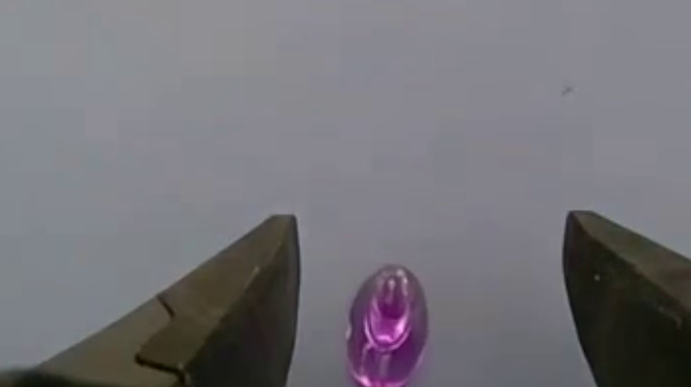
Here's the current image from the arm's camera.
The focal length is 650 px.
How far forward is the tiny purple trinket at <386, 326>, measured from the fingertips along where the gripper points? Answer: Around 0.6 cm to go.
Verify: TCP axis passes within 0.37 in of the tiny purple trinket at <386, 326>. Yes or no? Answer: No
